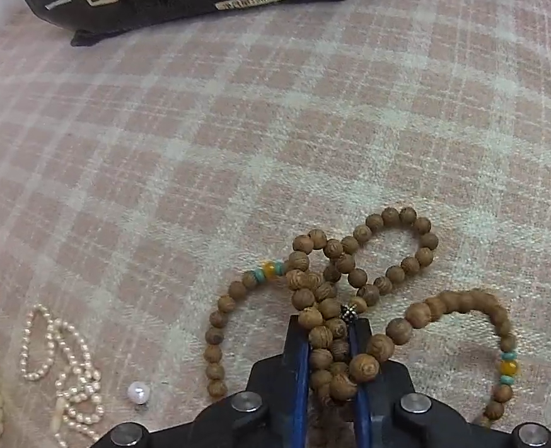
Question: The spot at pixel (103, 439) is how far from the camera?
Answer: Roughly 6.6 centimetres

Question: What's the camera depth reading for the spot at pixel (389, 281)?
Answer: Roughly 13.1 centimetres

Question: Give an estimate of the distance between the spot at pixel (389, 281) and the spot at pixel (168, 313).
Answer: Roughly 8.7 centimetres

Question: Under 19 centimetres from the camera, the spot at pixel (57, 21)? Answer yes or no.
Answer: No

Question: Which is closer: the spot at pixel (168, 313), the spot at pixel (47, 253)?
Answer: The spot at pixel (168, 313)

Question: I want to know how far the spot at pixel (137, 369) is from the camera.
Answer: Roughly 14.3 centimetres

